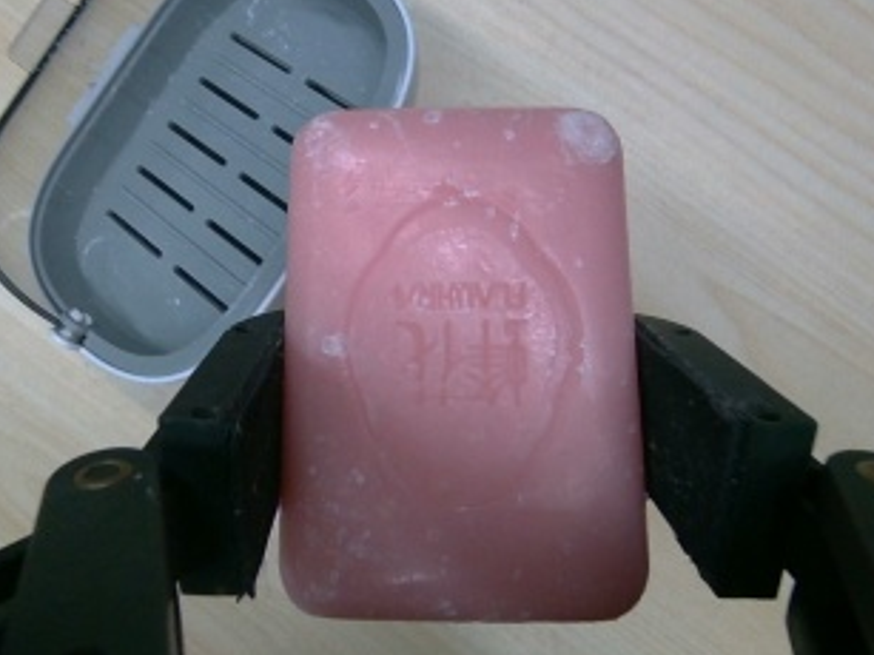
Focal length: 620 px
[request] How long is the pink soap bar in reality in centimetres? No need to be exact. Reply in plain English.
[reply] The span of the pink soap bar along its longest direction is 7cm.
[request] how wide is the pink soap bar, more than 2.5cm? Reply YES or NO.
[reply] YES
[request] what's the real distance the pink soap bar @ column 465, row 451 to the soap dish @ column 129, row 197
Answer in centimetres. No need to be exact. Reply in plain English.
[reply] The soap dish @ column 129, row 197 lies at a distance from the pink soap bar @ column 465, row 451 of about 15cm.
